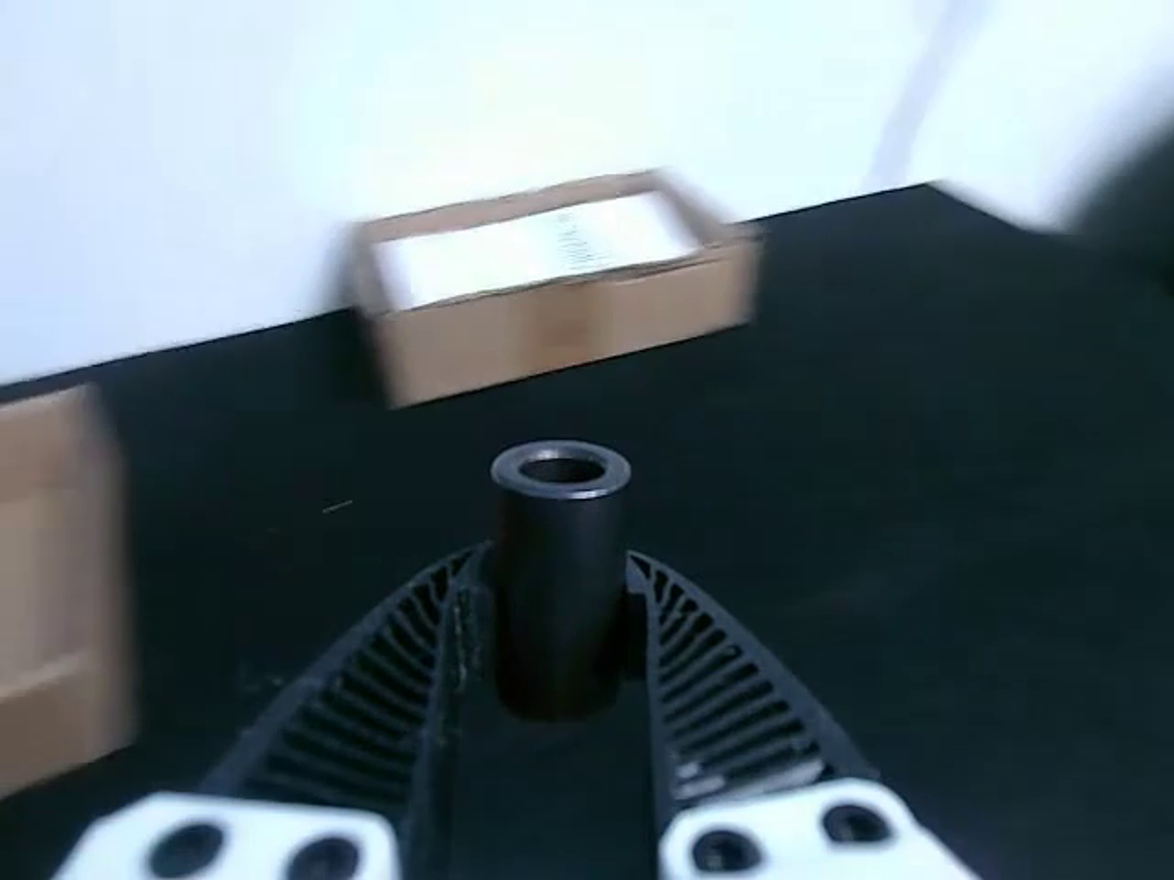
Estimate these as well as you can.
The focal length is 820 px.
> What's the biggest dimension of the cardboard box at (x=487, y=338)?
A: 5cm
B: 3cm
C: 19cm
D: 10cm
C
